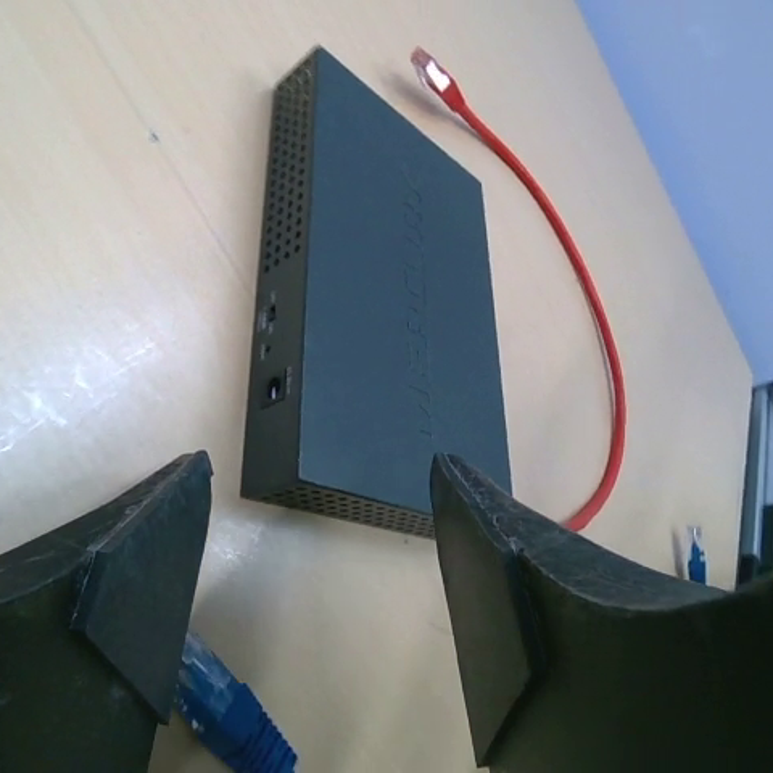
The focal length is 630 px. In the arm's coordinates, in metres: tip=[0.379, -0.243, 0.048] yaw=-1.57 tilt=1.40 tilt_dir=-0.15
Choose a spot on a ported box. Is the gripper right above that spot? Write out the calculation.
Ported box: at (377, 361)
Going straight down, the gripper lands at: (276, 481)
Gap right in the picture ~ 0.031 m
Gap up in the picture ~ 0.043 m
Picture right, in the arm's axes = (cos(yaw), sin(yaw)) = (cos(-1.57), sin(-1.57)) = (0.001, -1.000)
Picture up, in the arm's axes = (-sin(yaw), cos(yaw)) = (1.000, 0.001)
Move = gap right * picture right + gap up * picture up = 0.031 * (0.001, -1.000) + 0.043 * (1.000, 0.001) = (0.043, -0.031) m
Goal = tip + move = (0.379, -0.243) + (0.043, -0.031) = (0.422, -0.274) m
Distance to move = sqrt(0.043**2 + (-0.031)**2) = 0.053 m
Lined up (within 0.02 m)? 0.053 >= 0.02, so no
